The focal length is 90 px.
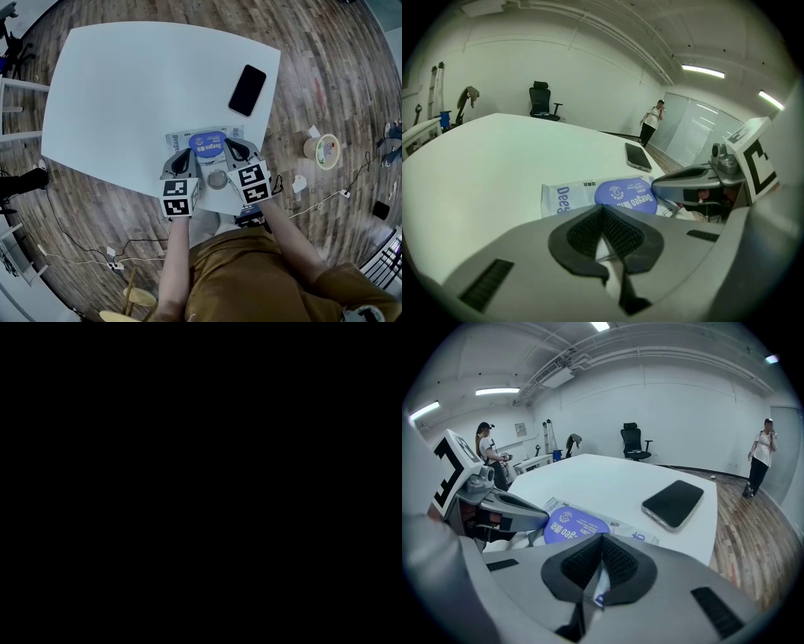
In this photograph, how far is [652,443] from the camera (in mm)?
2045

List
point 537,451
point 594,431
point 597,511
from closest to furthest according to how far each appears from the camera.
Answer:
point 597,511
point 594,431
point 537,451

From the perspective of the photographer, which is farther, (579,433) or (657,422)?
(579,433)

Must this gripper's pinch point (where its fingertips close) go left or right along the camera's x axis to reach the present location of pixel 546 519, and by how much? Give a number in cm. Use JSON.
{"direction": "left", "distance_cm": 8.7}

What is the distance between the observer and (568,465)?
533 mm

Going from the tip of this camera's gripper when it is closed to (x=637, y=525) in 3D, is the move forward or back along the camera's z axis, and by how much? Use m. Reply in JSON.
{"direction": "forward", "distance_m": 0.035}

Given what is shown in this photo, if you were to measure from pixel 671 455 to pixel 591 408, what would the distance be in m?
2.424

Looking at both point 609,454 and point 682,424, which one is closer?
point 682,424

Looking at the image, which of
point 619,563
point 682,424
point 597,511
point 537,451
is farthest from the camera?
point 537,451

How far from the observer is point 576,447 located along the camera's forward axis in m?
2.876

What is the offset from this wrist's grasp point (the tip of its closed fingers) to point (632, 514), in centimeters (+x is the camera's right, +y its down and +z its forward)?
(5.9, -0.1, 5.6)

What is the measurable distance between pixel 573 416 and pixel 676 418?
2725mm

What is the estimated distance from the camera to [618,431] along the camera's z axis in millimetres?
2206

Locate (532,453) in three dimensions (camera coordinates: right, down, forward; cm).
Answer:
(-288.9, -130.0, 321.6)

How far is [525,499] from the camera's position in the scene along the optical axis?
9.95 inches

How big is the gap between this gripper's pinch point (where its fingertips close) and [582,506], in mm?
105

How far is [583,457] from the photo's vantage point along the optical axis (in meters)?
0.699

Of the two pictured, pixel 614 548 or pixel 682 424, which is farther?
pixel 682 424

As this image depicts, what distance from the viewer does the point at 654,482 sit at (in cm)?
25.1

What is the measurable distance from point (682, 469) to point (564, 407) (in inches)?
150.17

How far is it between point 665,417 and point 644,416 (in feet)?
1.575

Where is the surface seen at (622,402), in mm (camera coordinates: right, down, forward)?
(464, -1982, 1814)

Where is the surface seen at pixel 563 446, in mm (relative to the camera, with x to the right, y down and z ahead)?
(-1406, -1379, 3020)

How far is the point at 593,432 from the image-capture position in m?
2.440

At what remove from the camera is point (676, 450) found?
1888 mm

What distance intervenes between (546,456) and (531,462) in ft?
0.964

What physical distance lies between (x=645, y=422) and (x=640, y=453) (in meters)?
0.776
